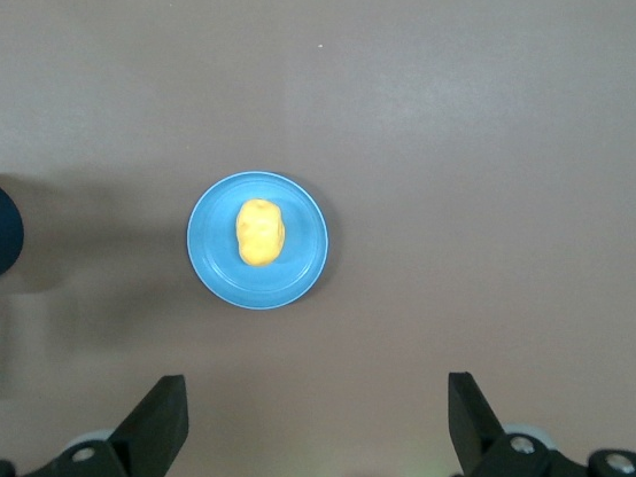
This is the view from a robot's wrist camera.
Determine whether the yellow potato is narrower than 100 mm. yes
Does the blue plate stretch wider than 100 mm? yes
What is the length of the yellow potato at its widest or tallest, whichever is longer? 90 mm
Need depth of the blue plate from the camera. 647 mm
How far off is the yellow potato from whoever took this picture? 586 mm
